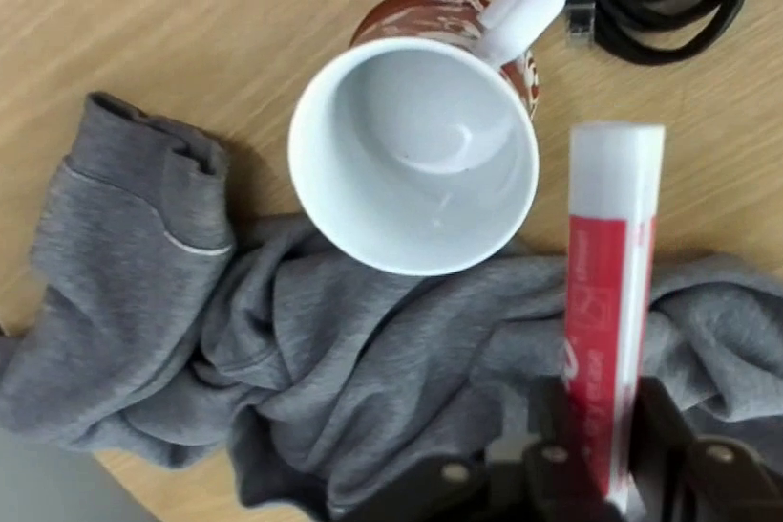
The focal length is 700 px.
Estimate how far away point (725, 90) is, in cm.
32.1
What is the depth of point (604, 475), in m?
0.159
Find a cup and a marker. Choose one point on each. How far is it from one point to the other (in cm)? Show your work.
Cup: at (412, 163), depth ~ 34.2 cm
Marker: at (599, 288), depth ~ 14.8 cm
Offset across the image ~ 9.4 cm
Depth offset = 34.2 - 14.8 = 19.4 cm
Distance = sqrt(offset across the image**2 + depth offset**2) = sqrt(9.4**2 + 19.4**2) = 21.6 cm
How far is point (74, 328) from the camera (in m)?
0.396
